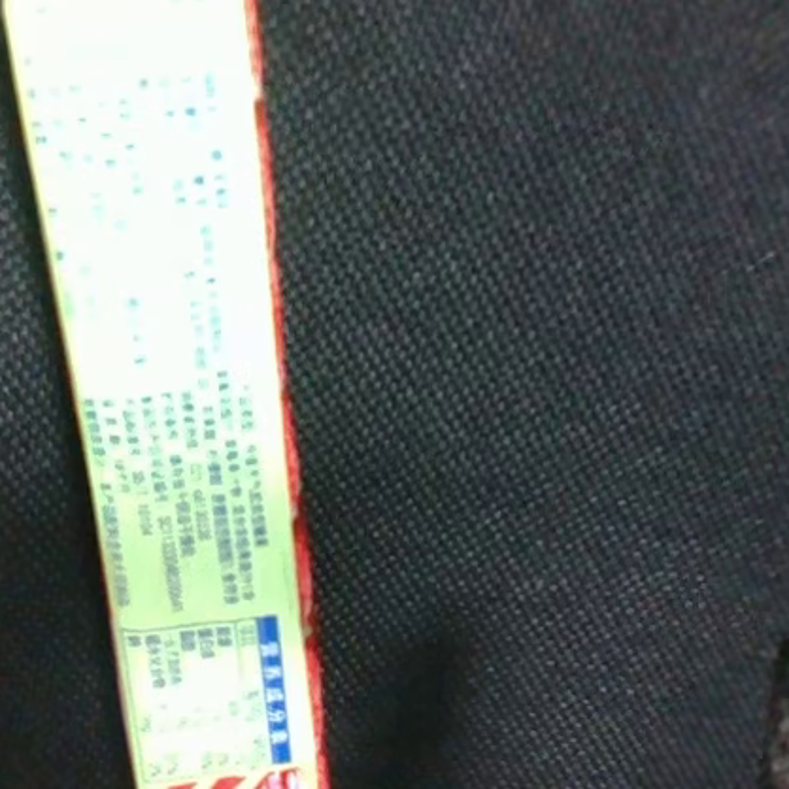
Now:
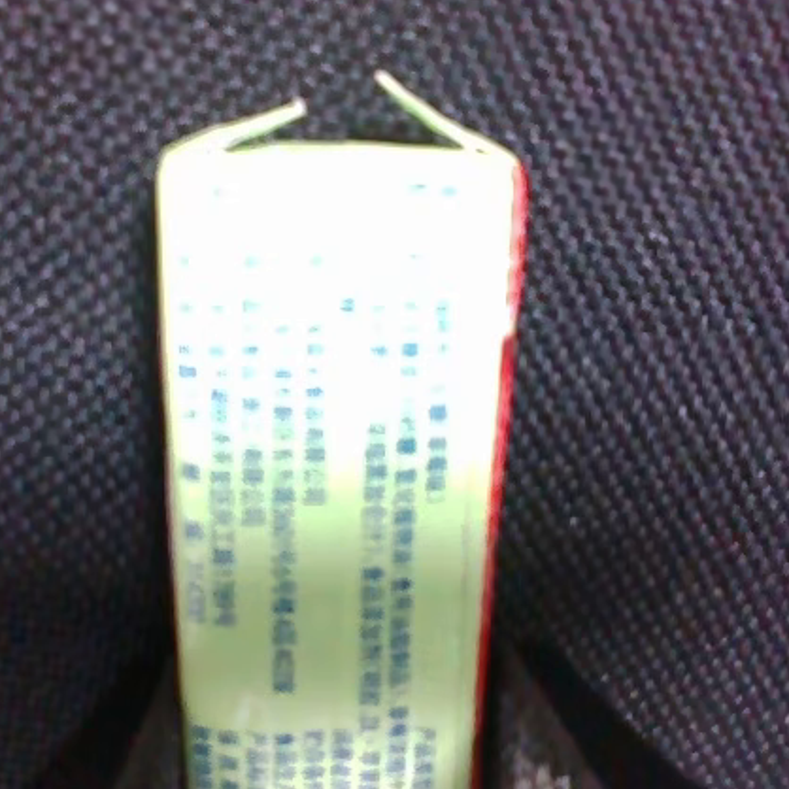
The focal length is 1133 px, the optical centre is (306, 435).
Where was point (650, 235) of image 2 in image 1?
[464, 64]
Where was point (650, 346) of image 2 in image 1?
[465, 146]
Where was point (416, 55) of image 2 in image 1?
out of view
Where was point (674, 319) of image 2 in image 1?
[482, 127]
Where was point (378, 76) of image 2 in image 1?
out of view
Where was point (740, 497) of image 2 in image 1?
[530, 260]
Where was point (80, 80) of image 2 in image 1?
out of view
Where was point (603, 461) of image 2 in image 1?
[434, 231]
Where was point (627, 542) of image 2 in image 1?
[452, 293]
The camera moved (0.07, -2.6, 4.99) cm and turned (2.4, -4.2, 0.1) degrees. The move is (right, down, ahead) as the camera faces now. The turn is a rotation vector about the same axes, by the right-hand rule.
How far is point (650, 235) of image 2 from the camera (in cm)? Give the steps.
Match in image 1: (464, 64)
Lens distortion: small
Corrected for the turn = (464, 64) rotated by (-2.4, 4.2, -0.1) degrees = (547, 111)
Parallax in y = 111 - 235 = -124 px
Pixels from centre = 111 - 435 = -324 px
Depth = (focal length · move down - pixels from centre · move ahead) / parallax = (1133 · (-2.6) - (-324) · 4.99) / (-124) = (-2945.8 - (-1616.76)) / (-124) = -1329.04 / (-124) = 10.7 cm
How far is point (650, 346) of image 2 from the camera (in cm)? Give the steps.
Match in image 1: (465, 146)
Lens distortion: small
Corrected for the turn = (465, 146) rotated by (-2.4, 4.2, -0.1) degrees = (548, 192)
Parallax in y = 192 - 346 = -154 px
Pixels from centre = 192 - 435 = -243 px
Depth = (focal length · move down - pixels from centre · move ahead) / parallax = (1133 · (-2.6) - (-243) · 4.99) / (-154) = (-2945.8 - (-1212.57)) / (-154) = -1733.23 / (-154) = 11.3 cm
